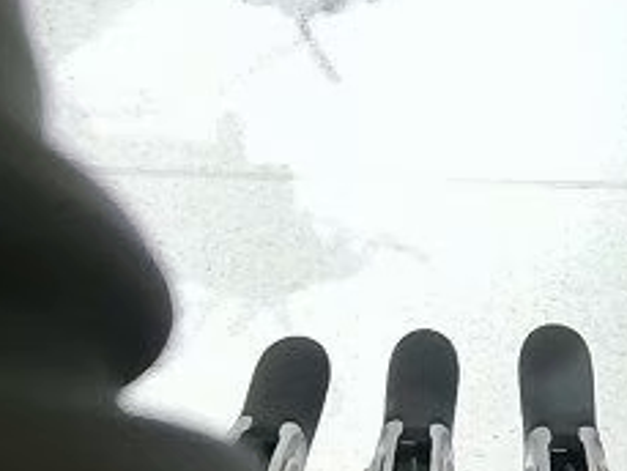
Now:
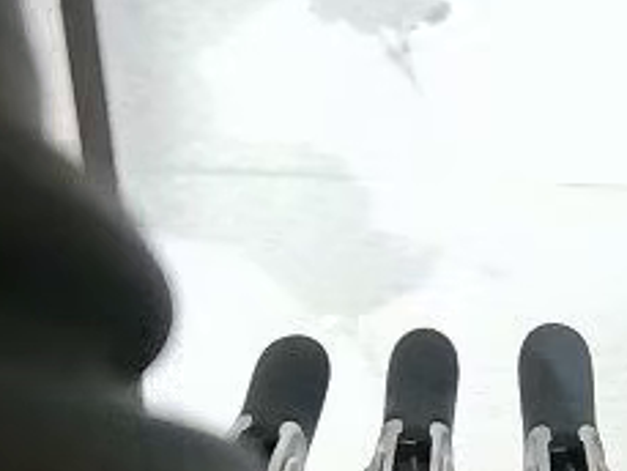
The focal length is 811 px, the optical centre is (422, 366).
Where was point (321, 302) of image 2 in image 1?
[222, 304]
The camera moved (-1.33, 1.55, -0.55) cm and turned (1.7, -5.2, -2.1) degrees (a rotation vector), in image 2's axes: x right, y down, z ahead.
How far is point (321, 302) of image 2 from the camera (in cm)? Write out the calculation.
Match in image 1: (222, 304)
Lens distortion: small
Without the rotation = (222, 304) rotated by (-1.7, 5.2, 2.1) degrees = (301, 323)
Disparity in y = 323 - 302 = 21 px
Pixels from centre = 323 - 366 = -43 px
Depth = (focal length × move down - pixels from centre × move ahead) / disparity = (811 × 1.55 - (-43) × (-0.55)) / 21 = (1257.05 - 23.65) / 21 = 1233.4 / 21 = 58.7 cm
